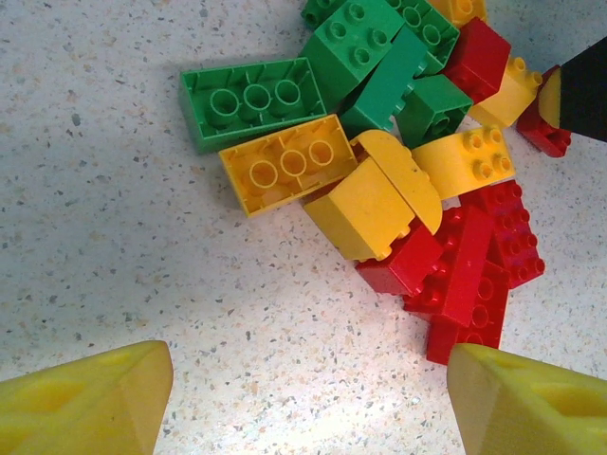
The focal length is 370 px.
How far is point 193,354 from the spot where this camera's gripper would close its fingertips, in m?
0.093

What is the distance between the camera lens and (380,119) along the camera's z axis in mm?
185

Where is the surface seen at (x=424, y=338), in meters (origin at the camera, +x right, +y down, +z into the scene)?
(0.070, 0.065, 0.214)

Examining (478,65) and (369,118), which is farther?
(478,65)

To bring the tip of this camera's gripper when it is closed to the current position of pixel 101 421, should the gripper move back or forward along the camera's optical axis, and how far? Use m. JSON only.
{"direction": "back", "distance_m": 0.029}

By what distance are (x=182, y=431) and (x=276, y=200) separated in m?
0.111

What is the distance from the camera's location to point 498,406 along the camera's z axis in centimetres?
7.0

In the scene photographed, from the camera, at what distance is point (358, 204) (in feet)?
0.566

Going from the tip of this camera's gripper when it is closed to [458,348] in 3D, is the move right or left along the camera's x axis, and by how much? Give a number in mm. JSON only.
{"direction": "right", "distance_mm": 36}

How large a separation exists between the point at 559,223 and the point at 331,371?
0.688ft

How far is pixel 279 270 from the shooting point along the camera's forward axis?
0.614 ft

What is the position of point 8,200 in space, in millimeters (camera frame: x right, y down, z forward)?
(-120, -11, 148)

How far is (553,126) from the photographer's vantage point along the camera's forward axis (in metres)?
0.247

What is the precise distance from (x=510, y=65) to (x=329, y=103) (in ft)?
0.419

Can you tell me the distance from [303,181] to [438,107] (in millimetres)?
88

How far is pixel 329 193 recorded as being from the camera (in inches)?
6.62

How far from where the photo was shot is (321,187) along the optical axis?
0.577 feet

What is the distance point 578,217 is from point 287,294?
0.243 meters

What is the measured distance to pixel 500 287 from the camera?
0.213 metres

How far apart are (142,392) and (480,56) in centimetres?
24.2

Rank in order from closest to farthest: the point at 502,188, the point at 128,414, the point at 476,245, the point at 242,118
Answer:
the point at 128,414
the point at 242,118
the point at 476,245
the point at 502,188

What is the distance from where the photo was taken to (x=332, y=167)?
7.25 inches

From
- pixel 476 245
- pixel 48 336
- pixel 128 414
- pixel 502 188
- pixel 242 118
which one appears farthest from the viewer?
pixel 502 188

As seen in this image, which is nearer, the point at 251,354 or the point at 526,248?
the point at 251,354

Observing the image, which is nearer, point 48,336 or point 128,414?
point 128,414

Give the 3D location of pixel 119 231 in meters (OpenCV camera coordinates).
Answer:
(-0.081, 0.002, 0.162)

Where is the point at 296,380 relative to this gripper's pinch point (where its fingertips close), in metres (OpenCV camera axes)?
(-0.005, 0.042, 0.090)
